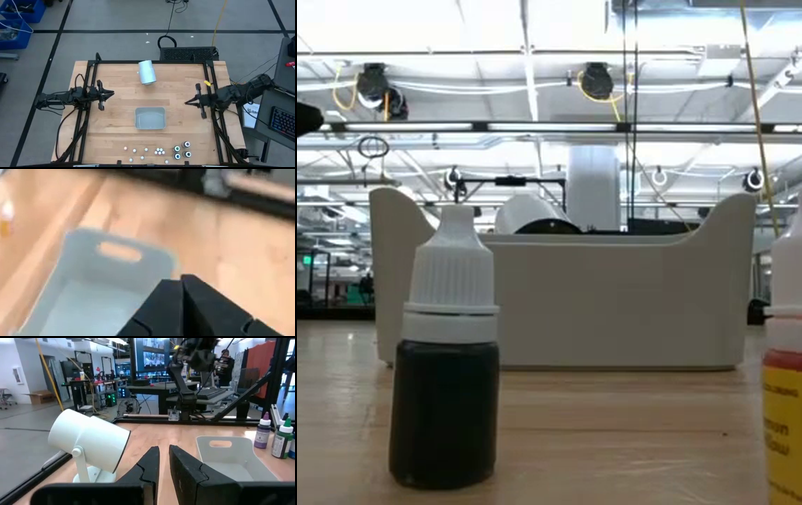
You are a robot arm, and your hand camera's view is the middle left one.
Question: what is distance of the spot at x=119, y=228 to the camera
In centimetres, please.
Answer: About 59.7 cm

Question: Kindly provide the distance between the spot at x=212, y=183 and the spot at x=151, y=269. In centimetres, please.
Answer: About 36.0 cm

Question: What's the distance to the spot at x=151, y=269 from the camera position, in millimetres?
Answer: About 455 mm

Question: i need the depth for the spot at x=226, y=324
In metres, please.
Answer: About 0.074 m

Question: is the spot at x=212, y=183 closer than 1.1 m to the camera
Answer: Yes

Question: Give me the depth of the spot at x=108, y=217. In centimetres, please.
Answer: About 61.3 cm

